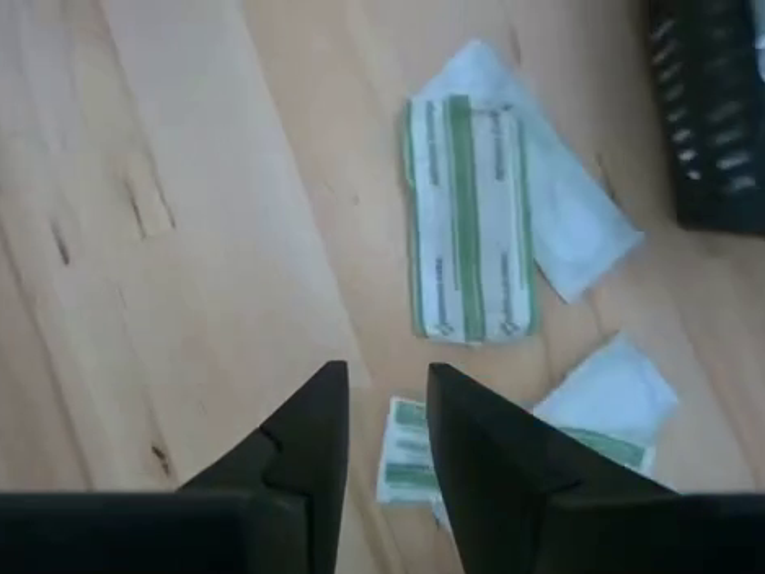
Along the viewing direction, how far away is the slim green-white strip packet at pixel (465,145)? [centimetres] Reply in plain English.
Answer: From the viewpoint of this photo, the slim green-white strip packet at pixel (465,145) is 18.3 cm away.
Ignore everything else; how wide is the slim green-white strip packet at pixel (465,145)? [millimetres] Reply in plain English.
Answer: To fit around the slim green-white strip packet at pixel (465,145), the fingers should spread 41 mm.
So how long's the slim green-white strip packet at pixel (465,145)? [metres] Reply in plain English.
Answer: The object referred to as the slim green-white strip packet at pixel (465,145) is roughly 0.086 m long.
